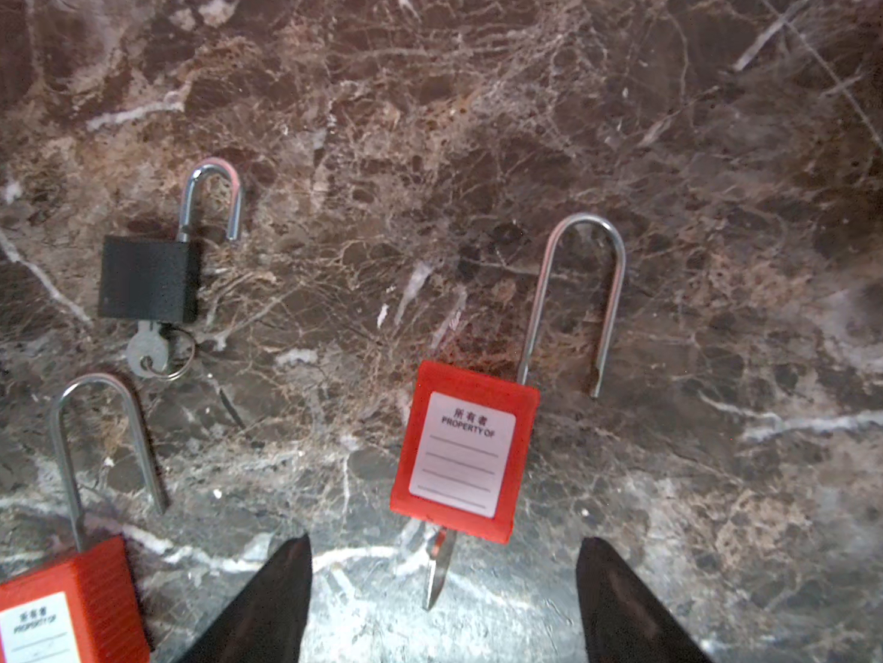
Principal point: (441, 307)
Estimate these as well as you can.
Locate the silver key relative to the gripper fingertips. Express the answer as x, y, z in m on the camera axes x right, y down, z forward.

-0.108, -0.042, 0.057

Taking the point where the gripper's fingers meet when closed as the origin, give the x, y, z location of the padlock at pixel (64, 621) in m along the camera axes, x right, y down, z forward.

-0.127, 0.043, 0.043

